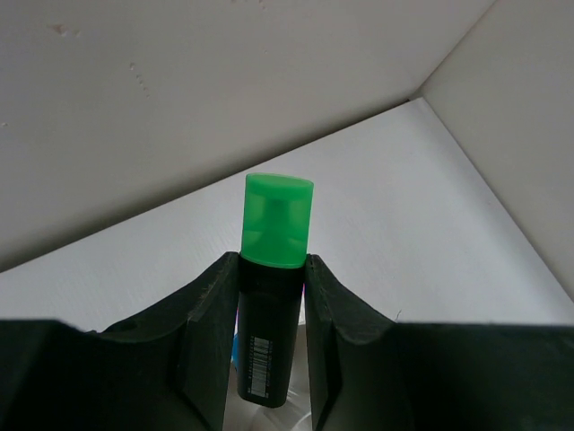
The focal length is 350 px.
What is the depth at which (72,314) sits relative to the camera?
26.8cm

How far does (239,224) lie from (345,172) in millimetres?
125

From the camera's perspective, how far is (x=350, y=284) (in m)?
0.32

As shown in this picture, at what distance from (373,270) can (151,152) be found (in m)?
0.22

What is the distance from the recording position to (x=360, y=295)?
0.32m

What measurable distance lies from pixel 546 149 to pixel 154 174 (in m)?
0.35

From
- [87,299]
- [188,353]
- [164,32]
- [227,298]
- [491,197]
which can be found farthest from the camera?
[491,197]

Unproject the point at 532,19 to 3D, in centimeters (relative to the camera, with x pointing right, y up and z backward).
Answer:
(20.7, 16.8, -28.9)

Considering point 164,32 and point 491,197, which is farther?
point 491,197

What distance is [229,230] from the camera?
1.039 feet

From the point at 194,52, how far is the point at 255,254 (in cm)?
12.1

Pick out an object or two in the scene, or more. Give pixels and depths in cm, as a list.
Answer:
- green highlighter [279, 220]: 12.4 cm

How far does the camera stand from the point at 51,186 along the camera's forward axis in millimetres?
222

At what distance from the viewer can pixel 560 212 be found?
34.1 cm

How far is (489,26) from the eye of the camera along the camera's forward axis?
0.32 metres

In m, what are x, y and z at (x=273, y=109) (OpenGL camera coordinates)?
(-0.008, 0.090, -0.282)

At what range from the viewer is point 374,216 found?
1.155 feet

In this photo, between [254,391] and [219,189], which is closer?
[254,391]
